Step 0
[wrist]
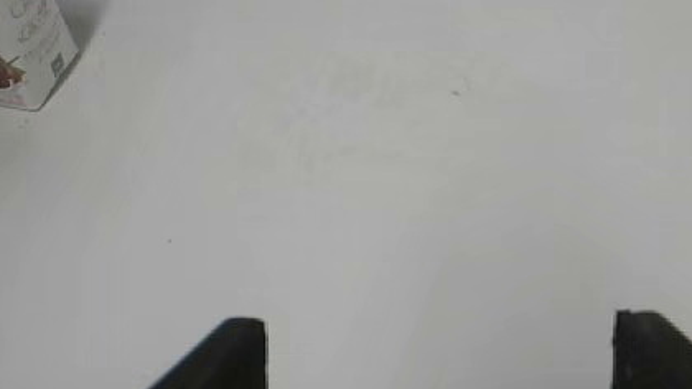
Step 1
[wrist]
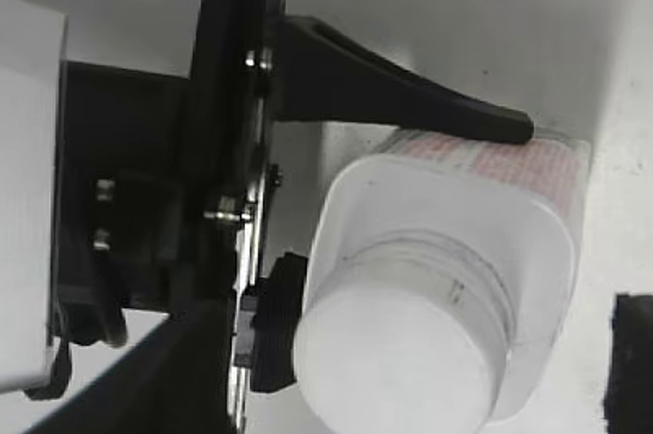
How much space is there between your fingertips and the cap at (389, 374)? About 0.023 metres.
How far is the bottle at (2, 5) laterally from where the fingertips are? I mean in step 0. 0.212 metres to the left.
